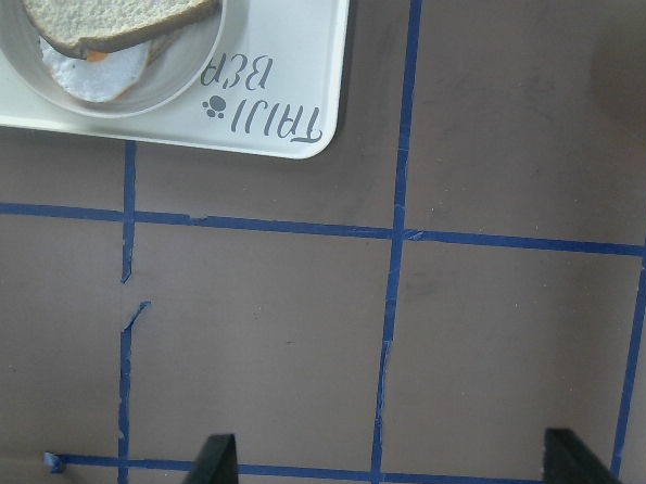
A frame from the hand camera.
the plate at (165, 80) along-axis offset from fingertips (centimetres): 30.4
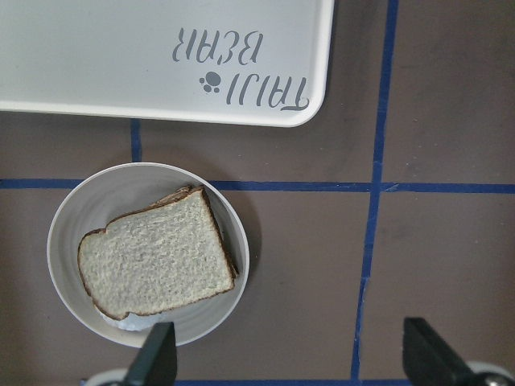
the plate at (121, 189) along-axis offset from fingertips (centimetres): 22.1
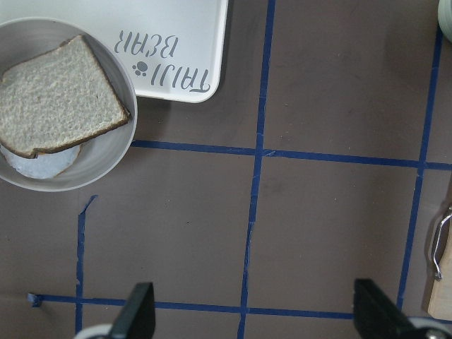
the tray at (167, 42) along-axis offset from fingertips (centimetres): 30.6
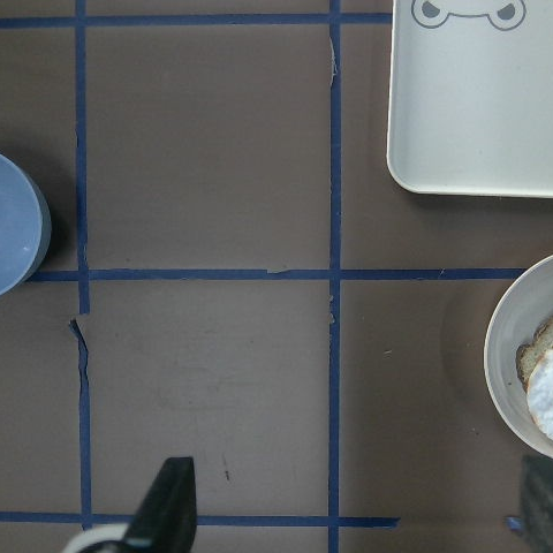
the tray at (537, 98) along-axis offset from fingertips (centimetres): 35.8
